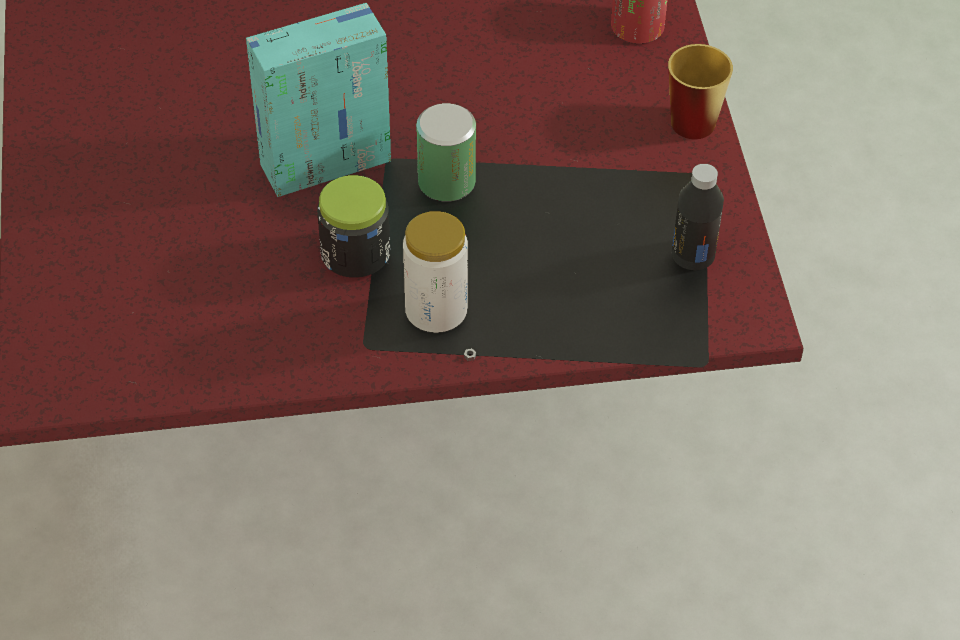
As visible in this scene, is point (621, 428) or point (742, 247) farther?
point (621, 428)

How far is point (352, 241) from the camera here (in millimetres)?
2342

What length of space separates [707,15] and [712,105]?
1.461 metres

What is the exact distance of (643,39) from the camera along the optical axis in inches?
104.80

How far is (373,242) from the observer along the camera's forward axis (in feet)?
7.729

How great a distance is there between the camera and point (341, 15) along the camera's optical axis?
2.376 meters

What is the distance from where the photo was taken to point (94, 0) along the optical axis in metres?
2.720

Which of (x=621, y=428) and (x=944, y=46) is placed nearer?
(x=621, y=428)

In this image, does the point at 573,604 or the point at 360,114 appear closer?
the point at 360,114

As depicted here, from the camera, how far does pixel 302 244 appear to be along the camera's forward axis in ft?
7.993

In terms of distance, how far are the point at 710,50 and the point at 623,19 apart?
0.562 feet

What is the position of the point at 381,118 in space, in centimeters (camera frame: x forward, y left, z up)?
(246.0, 12.5, 25.6)

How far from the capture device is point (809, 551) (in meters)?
3.115

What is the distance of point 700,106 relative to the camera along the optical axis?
2500 millimetres

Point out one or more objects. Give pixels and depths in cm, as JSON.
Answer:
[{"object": "cup", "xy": [697, 88], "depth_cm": 247.0}, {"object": "box", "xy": [320, 98], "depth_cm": 238.8}]

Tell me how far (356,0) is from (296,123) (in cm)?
38.7

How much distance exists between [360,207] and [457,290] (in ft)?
0.524

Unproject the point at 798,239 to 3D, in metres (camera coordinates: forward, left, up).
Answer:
(3.537, -0.581, 0.147)
